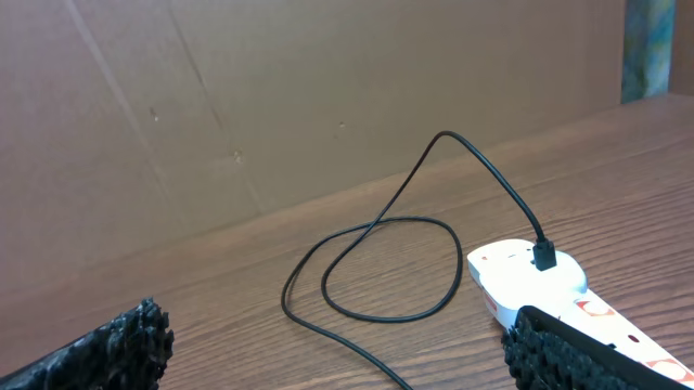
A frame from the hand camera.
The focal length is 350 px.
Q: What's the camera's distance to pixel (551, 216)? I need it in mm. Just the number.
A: 397
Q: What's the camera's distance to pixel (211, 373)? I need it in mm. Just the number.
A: 344
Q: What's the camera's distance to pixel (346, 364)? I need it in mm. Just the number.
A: 306
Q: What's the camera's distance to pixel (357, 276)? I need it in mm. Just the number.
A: 409
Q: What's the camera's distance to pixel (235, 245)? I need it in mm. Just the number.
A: 576
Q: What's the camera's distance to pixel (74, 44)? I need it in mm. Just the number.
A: 540
